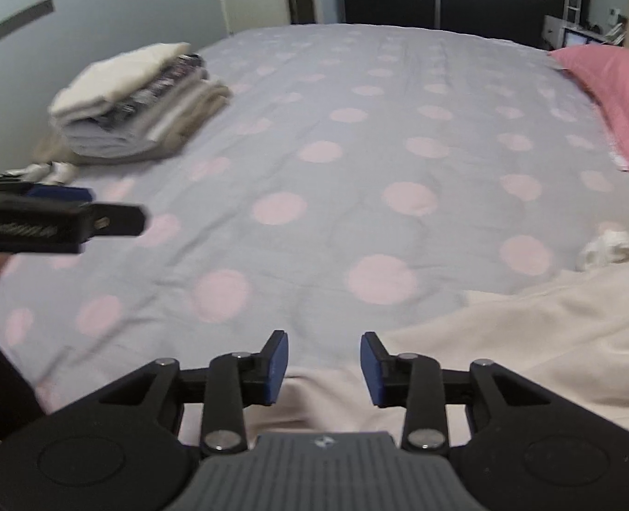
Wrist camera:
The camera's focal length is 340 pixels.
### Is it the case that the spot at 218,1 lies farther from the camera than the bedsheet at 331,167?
yes

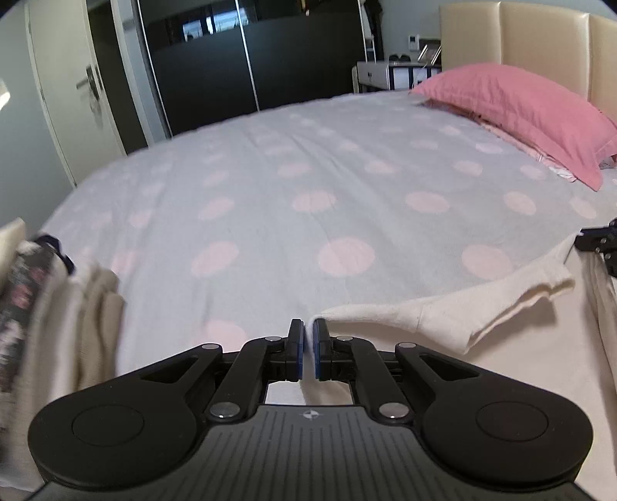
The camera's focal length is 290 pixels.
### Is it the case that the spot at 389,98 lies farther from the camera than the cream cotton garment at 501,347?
yes

